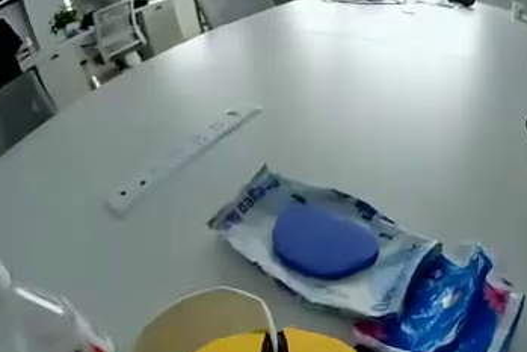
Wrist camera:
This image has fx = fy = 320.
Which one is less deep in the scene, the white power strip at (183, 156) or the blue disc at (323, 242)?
It's the blue disc.
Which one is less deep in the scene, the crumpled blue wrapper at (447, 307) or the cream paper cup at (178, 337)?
It's the cream paper cup.
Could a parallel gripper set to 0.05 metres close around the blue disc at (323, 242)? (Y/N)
N
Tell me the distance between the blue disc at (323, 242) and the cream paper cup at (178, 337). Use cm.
My estimate is 19.8 centimetres.
